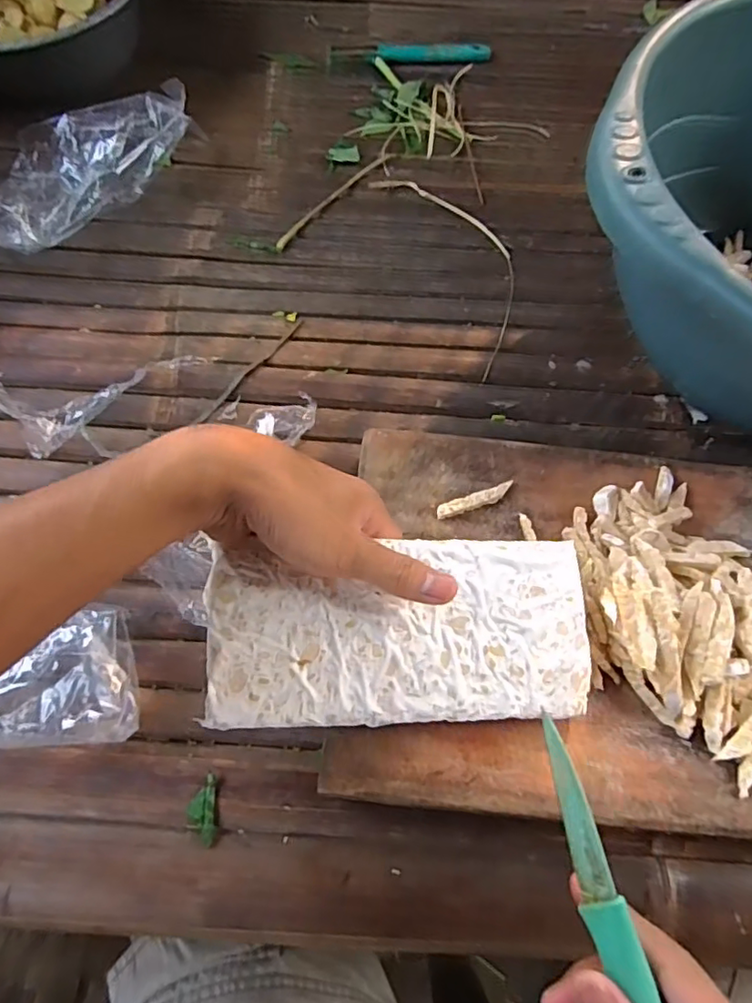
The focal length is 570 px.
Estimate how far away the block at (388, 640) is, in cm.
29.2
